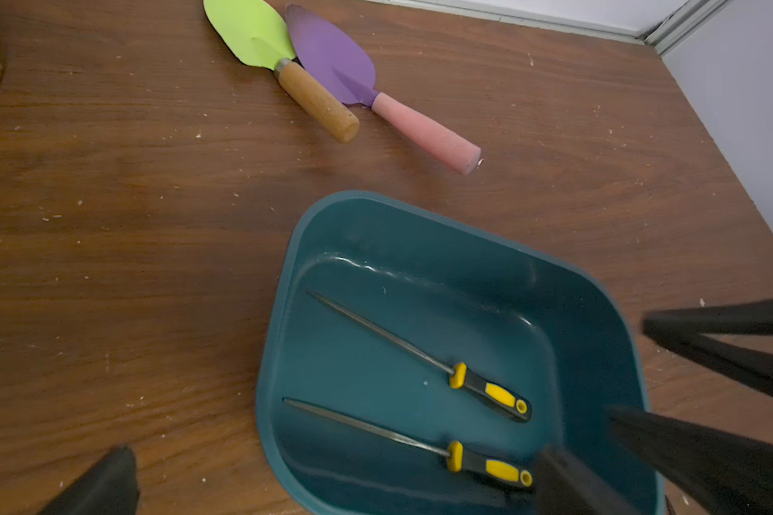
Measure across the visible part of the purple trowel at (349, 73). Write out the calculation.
True size ≈ 21.0 cm
Endpoints: (285, 18), (467, 173)
Apparent size = √((467 − 285)² + (173 − 18)²) = 239 px
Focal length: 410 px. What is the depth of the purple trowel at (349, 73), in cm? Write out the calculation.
Distance from the camera = focal length × true size ÷ apparent size = 410 × 21.0 ÷ 239 = 36.0 cm
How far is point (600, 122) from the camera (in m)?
0.510
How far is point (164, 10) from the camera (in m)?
0.350
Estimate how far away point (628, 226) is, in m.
0.443
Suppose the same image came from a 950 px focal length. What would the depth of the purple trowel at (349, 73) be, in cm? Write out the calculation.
Distance from the camera = focal length × true size ÷ apparent size = 950 × 21.0 ÷ 239 = 83.5 cm
